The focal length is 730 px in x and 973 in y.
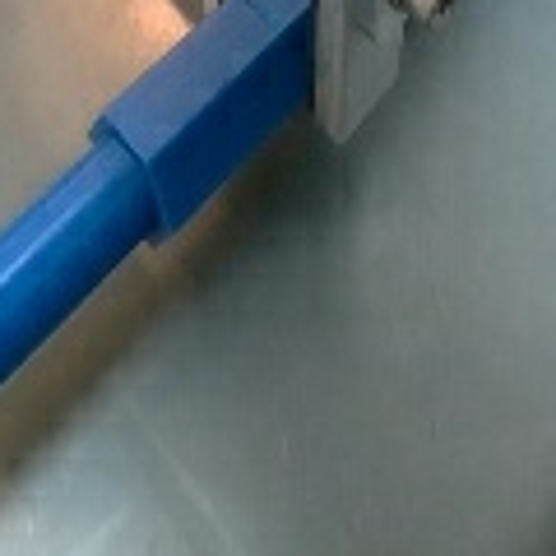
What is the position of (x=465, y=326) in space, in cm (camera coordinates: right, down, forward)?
(3.6, 0.7, 14.2)

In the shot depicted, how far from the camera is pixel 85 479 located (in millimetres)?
125

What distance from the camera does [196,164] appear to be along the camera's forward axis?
0.13 metres

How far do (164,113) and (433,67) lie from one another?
0.07 metres

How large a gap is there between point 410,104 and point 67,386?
0.09 meters

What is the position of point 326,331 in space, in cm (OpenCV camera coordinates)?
(0.9, 0.7, 14.0)

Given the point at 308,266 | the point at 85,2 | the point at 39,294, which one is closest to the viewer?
the point at 39,294

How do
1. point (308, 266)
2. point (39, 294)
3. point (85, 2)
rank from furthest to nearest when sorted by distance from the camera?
point (85, 2) > point (308, 266) > point (39, 294)

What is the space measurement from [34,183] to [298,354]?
0.202 ft

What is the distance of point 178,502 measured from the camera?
0.12 metres

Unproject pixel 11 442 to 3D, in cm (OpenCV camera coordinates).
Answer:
(-4.7, 2.2, 12.7)

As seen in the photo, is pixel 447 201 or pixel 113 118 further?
pixel 447 201

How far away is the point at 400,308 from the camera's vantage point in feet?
0.47

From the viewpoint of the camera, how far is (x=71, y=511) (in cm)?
12.3

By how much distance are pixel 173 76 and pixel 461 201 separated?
0.06m

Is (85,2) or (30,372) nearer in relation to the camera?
(30,372)

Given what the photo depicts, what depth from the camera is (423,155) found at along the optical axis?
0.16 m

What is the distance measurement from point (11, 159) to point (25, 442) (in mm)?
49

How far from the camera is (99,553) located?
0.12 m

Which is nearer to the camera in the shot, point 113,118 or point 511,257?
point 113,118

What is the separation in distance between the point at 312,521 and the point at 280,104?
6.0 centimetres

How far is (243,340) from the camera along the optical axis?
0.14 m

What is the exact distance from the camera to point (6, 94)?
0.16 meters
